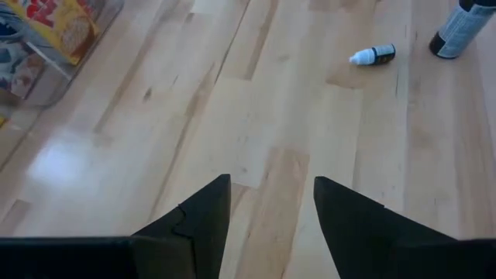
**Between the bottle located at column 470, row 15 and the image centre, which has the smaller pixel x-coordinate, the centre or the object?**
The centre.

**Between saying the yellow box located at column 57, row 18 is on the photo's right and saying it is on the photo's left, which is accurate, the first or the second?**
The second.

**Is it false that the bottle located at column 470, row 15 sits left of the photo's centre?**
Yes.

